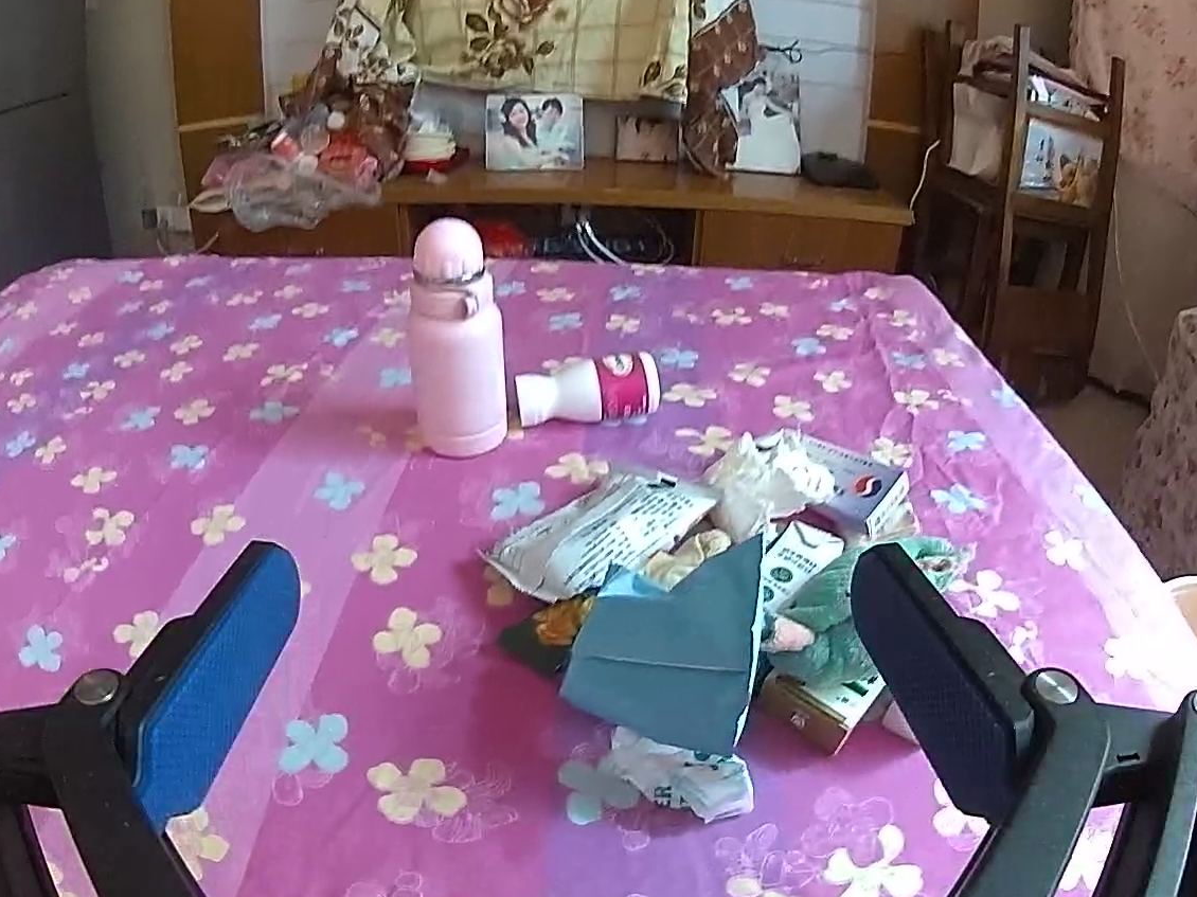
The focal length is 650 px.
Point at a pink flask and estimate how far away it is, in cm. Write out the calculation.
Pixel: (451, 320)
Endpoints: (448, 218), (461, 457)
Size in the image = √((461 − 448)² + (457 − 218)²) = 239 px
Physical size ≈ 17.2 cm
Distance = focal length × physical size ÷ size in the image = 650 × 17.2 ÷ 239 = 46.8 cm
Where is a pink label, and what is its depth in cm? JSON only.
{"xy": [622, 377], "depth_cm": 49.5}
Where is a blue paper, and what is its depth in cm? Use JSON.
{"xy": [663, 664], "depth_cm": 23.8}
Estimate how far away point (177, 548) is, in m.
0.367
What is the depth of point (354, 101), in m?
1.475
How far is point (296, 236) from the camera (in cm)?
147.4
